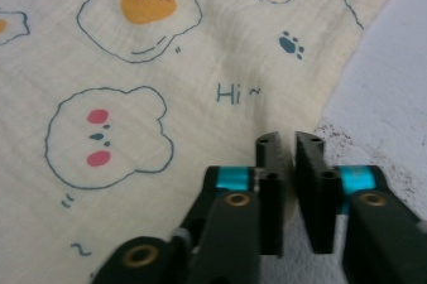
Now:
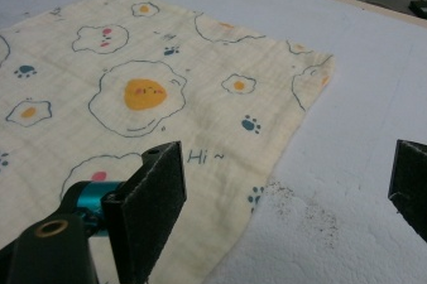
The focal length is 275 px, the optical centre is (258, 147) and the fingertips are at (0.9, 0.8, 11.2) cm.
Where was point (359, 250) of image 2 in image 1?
out of view
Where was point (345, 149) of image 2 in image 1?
[421, 83]
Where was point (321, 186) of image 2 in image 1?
[389, 132]
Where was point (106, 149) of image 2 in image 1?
[106, 79]
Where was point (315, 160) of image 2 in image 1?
[379, 97]
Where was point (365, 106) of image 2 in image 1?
out of view
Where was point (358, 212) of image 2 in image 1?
out of view
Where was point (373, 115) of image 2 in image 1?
out of view
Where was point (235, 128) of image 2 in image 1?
[271, 48]
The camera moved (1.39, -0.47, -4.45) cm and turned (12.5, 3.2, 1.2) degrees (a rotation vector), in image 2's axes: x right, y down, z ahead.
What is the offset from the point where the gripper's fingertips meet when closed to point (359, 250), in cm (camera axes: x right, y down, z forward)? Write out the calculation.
Match in image 1: out of view, so can't triangulate
Estimated depth ≈ 14.7 cm
Right of the camera = (x - centre x) · depth / focal length = (359 - 258) · 14.7 / 275 = 5.4 cm
Down from the camera = (y - centre y) · depth / focal length = (250 - 147) · 14.7 / 275 = 5.5 cm
Offset = (right, down, depth) - fingertips = (5.4, 5.5, 14.7) - (0.9, 0.8, 11.2) = (4.5, 4.7, 3.5) cm
Between the fingers? no
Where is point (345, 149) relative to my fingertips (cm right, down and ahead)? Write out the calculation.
Match in image 1: (421, 83)
Lens distortion: small
With the camera's turn undone = (421, 83) rotated by (-12.5, -3.2, -1.2) degrees = (396, 142)
Shift in x = 396 - 345 = 51 px
Pixels from centre = 396 - 258 = 138 px
Depth = (focal length · move right - pixels from centre · move ahead) / shift = (275 · 1.39 - 138 · (-4.45)) / 51 = (382.25 - (-614.1)) / 51 = 996.35 / 51 = 19.5 cm
Right of the camera = (x - centre x) · depth / focal length = (345 - 258) · 19.5 / 275 = 6.2 cm
Down from the camera = (y - centre y) · depth / focal length = (149 - 147) · 19.5 / 275 = 0.1 cm
Offset = (right, down, depth) - fingertips = (6.2, 0.1, 19.5) - (0.9, 0.8, 11.2) = (5.3, -0.7, 8.3) cm
Between the fingers? no
